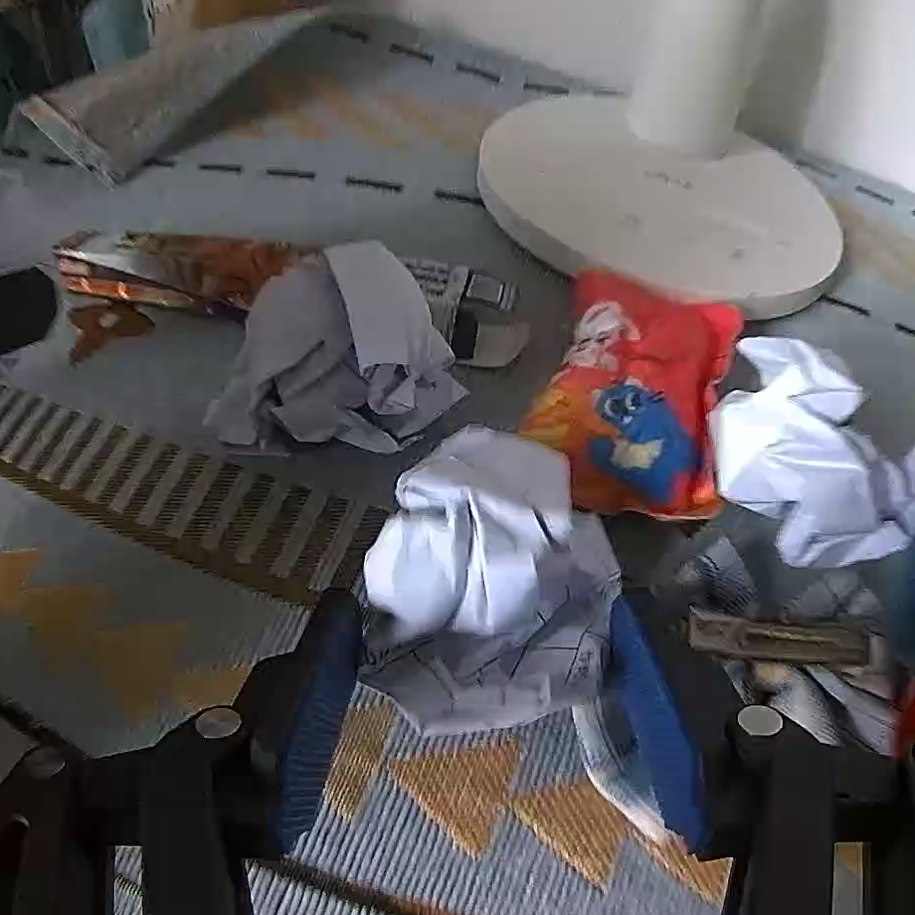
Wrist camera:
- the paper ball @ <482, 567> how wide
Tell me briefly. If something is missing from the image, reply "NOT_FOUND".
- Approximately 5.0 cm.
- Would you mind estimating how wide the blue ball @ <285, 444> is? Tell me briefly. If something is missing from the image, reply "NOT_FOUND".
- NOT_FOUND
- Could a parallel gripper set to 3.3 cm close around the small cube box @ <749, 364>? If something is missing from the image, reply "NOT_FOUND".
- NOT_FOUND
